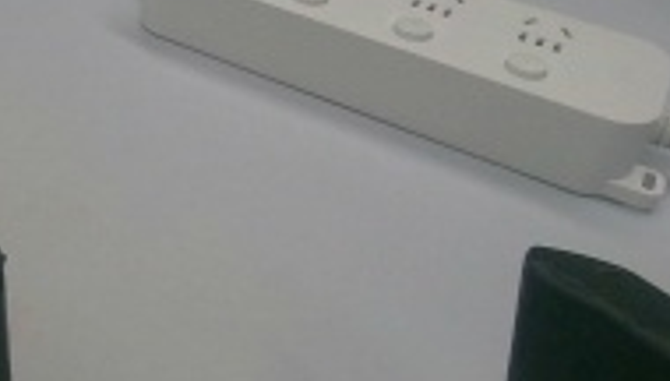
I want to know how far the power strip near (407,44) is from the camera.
I'd say 288 millimeters.
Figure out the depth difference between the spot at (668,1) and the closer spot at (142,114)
162 millimeters farther.
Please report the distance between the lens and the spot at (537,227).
The camera is 273 millimeters from the spot at (537,227).
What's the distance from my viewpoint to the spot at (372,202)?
The camera is 265 millimeters from the spot at (372,202).
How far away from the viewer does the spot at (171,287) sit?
215 millimeters or so.
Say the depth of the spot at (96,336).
195 millimeters from the camera.
